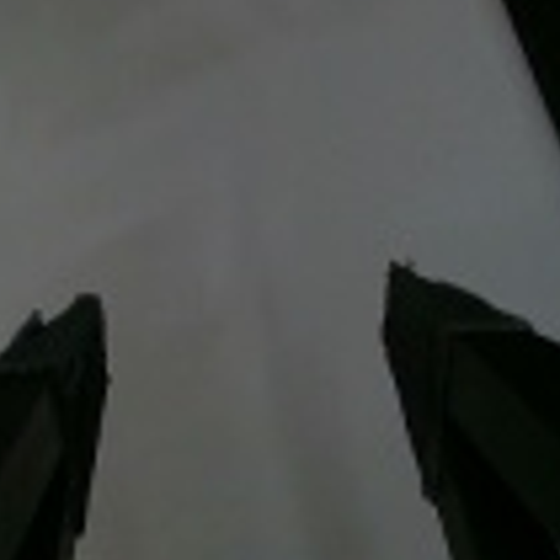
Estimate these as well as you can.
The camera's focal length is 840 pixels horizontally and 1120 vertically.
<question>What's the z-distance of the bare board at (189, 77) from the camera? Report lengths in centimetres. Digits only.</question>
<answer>30.7</answer>
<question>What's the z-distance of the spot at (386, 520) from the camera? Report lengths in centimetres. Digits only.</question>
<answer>25.5</answer>
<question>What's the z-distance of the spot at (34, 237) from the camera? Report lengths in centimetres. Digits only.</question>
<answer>31.0</answer>
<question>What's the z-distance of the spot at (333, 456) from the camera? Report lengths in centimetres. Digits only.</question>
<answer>26.3</answer>
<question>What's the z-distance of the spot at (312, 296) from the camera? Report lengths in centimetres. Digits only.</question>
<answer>27.6</answer>
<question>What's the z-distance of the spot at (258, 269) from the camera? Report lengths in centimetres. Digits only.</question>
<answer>28.3</answer>
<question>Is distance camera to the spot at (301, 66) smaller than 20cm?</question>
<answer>Nope.</answer>
